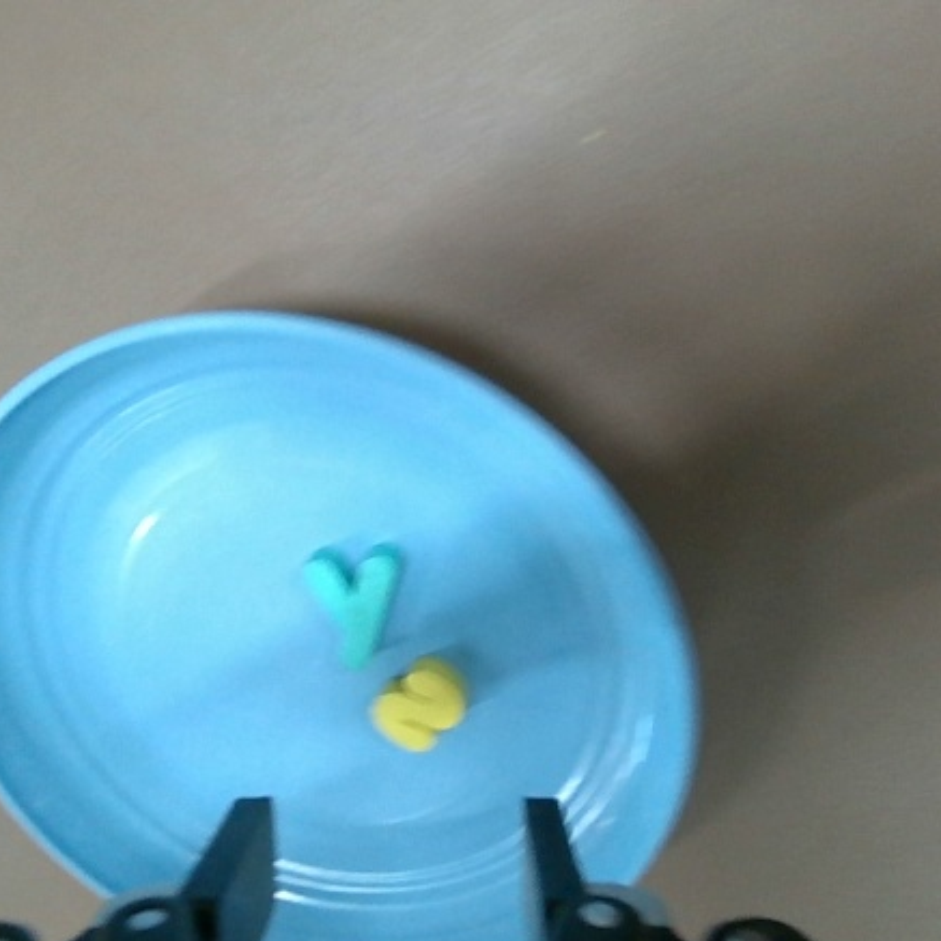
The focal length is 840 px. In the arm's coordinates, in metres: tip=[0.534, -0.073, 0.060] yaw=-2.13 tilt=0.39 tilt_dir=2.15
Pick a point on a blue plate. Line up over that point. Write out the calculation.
Blue plate: pixel (143, 672)
Where the gripper would land: (444, 675)
Error right in the image ≈ -0.087 m
Error up in the image ≈ -0.008 m
Image right, in the arm's axes = (cos(yaw), sin(yaw)) = (cos(-2.13), sin(-2.13)) = (-0.531, -0.848)
Image up, in the arm's axes = (-sin(yaw), cos(yaw)) = (0.848, -0.531)
Move = error right × image right + error up × image up = -0.087 × (-0.531, -0.848) + (-0.008) × (0.848, -0.531) = (0.039, 0.078) m
New position = tip + move = (0.534, -0.073) + (0.039, 0.078) = (0.573, 0.005) m
Length of the move = √(0.039² + 0.078²) = 0.087 m
Lined up before the move (within 0.02 m)? 0.087 ≥ 0.02, so no
